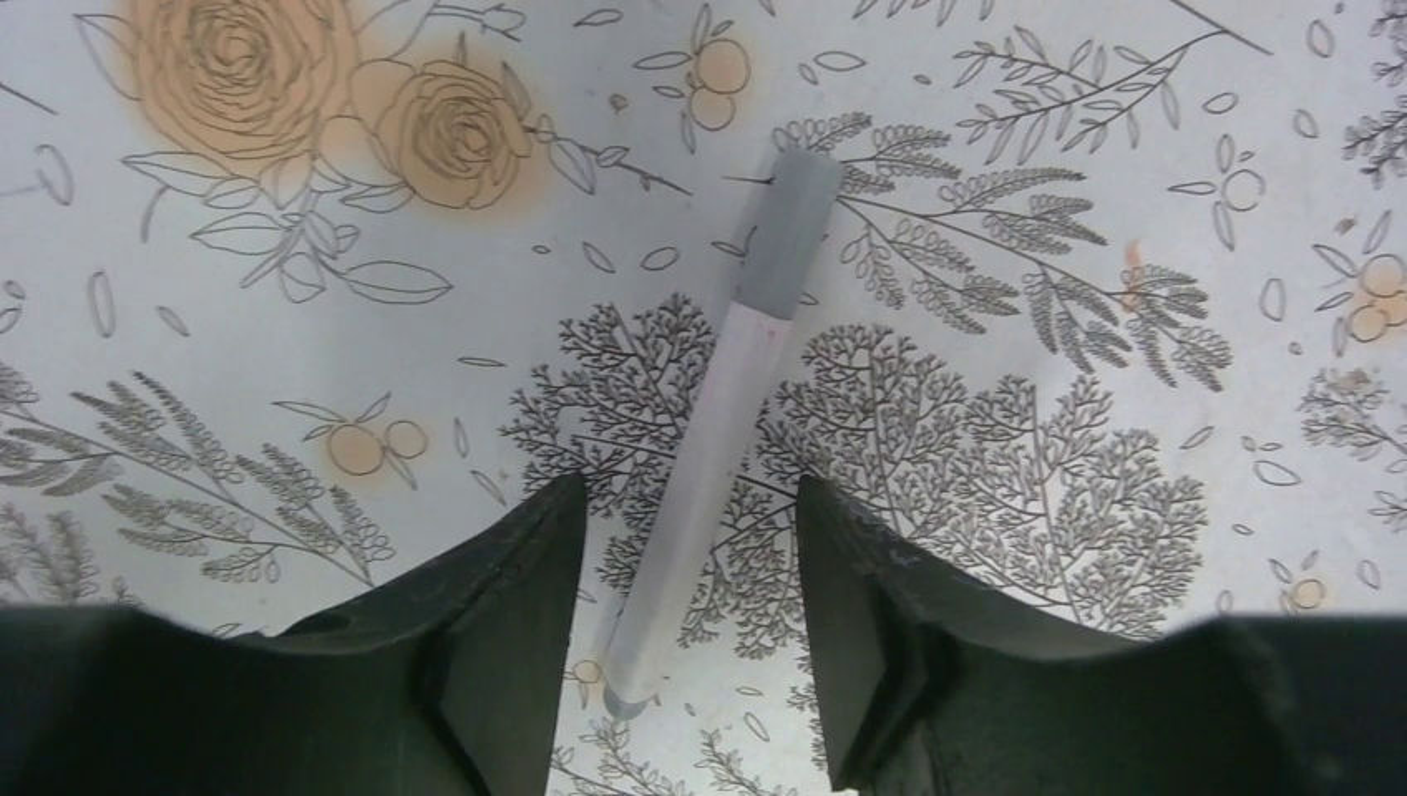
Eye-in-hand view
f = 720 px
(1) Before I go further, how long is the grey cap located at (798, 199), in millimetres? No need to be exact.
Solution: about 32 millimetres
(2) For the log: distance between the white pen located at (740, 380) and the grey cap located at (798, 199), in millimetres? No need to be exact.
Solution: about 37 millimetres
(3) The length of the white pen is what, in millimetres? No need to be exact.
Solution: about 130 millimetres
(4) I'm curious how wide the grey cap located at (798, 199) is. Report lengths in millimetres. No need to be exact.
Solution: about 13 millimetres
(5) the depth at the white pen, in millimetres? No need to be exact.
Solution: about 146 millimetres
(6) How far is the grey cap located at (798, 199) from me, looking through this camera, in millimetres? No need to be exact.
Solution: about 138 millimetres
